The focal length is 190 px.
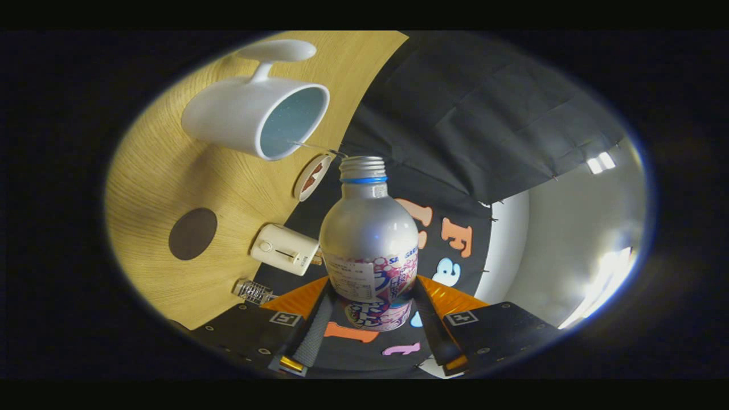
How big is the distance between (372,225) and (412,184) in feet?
3.410

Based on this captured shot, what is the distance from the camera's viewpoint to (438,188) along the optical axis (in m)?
1.139

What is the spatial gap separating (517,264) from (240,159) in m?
2.409

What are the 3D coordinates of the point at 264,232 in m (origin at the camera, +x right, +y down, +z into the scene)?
(-0.282, 0.060, 0.439)

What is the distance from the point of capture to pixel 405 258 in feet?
0.350

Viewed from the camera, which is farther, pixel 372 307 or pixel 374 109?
pixel 374 109

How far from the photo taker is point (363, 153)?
1.038m

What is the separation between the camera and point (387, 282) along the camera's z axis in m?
0.106

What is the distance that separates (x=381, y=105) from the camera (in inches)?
29.01

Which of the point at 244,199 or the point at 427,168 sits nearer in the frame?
the point at 244,199

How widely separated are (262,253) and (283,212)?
19.5cm

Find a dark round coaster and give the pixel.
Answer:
(192, 234)

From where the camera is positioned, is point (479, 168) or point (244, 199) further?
point (479, 168)

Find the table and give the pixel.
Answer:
(154, 188)

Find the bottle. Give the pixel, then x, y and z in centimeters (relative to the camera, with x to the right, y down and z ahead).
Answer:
(369, 238), at (-0.1, 1.6, 9.8)

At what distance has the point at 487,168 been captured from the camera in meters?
0.873

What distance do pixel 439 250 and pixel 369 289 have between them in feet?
3.325

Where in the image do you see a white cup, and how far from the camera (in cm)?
[256, 113], 8.4 cm

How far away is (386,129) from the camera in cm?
86.9

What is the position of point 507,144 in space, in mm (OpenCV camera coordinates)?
(669, -380, 672)

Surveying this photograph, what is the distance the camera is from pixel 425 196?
110.3 cm

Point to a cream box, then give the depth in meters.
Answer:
(284, 250), 0.472 meters
